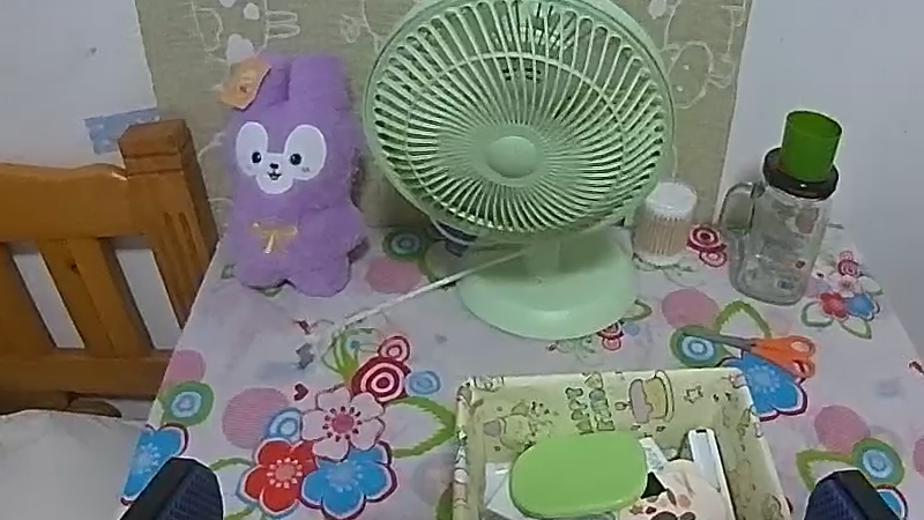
Query: Reading the image from left to right, which do you come to first, the purple plush bunny or the green desk fan?
Result: the purple plush bunny
Query: If the image were wrongly displayed as its mirror image, which way would one look from the green desk fan to find the purple plush bunny, right or left?
Result: right
Query: Would the centre of the photo get closer to the green lid if the green lid were nudged slightly rightward?
Result: no
Query: Which direction, right or left, would you tug the green lid to get it farther from the middle of the image?
Result: right
